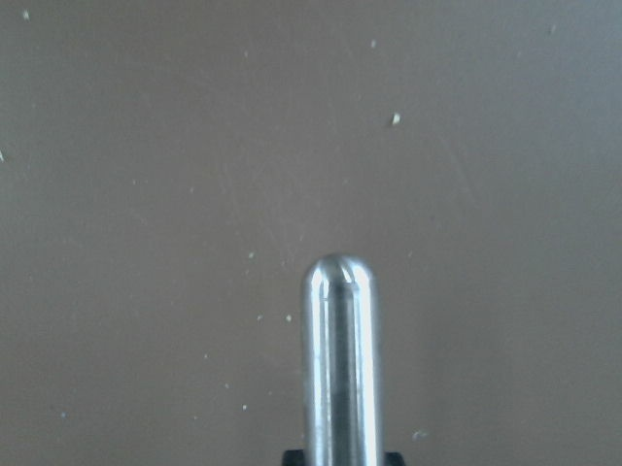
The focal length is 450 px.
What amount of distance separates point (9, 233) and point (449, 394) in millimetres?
252

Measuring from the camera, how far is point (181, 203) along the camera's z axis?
249 mm

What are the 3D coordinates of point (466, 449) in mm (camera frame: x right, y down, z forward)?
(82, 113, 239)

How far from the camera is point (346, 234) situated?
25.2 centimetres

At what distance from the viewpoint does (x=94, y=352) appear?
9.29 inches

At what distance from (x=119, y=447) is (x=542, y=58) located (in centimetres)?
32.3

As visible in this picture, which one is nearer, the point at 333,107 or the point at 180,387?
the point at 180,387

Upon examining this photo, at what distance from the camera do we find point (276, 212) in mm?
251

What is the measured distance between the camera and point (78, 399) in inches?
9.15

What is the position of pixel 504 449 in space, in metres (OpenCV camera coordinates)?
(0.103, 0.114, 0.240)

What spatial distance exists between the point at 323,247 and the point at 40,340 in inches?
6.16

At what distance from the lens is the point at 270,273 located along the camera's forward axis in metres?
0.247

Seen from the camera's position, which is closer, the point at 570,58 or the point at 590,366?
the point at 590,366

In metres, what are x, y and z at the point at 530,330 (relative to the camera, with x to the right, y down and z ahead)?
(0.121, 0.053, 0.249)

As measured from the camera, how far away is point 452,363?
0.803ft

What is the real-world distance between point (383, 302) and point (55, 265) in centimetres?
17.7

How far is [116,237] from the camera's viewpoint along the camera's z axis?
0.245 meters

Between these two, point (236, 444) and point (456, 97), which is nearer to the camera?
point (236, 444)

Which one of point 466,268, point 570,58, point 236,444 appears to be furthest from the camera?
point 570,58

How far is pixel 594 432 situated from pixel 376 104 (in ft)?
0.715

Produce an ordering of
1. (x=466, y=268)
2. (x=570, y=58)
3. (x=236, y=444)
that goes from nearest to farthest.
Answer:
1. (x=236, y=444)
2. (x=466, y=268)
3. (x=570, y=58)

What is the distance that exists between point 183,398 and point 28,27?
228 mm

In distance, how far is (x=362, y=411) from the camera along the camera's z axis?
183mm
